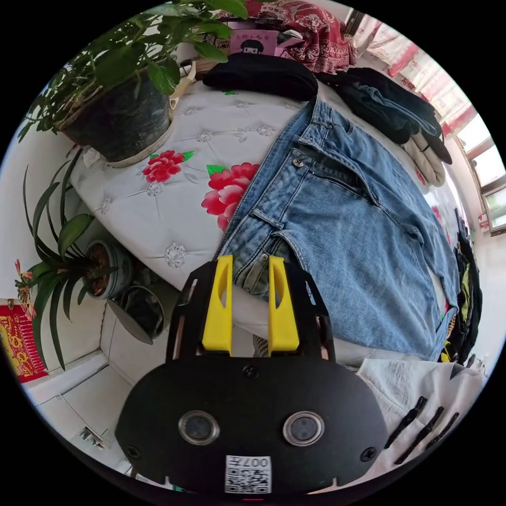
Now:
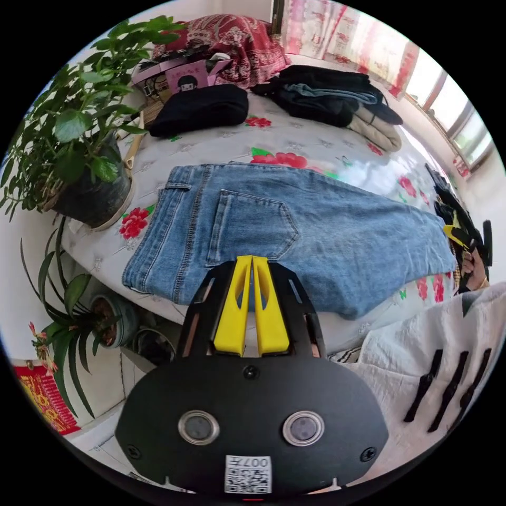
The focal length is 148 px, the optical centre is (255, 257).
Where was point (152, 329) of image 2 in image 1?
[145, 287]
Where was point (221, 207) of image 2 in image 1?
[279, 176]
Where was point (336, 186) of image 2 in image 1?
[388, 198]
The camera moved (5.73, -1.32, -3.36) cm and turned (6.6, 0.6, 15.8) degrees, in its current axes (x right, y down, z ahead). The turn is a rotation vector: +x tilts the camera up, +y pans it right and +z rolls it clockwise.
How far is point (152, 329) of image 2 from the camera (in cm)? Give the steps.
In image 1: (145, 287)
Lens distortion: too large to triangulate
Depth by eye ~ 60.6 cm
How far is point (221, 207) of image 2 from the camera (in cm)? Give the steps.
In image 1: (279, 176)
Lens distortion: too large to triangulate
Depth by eye ~ 22.8 cm
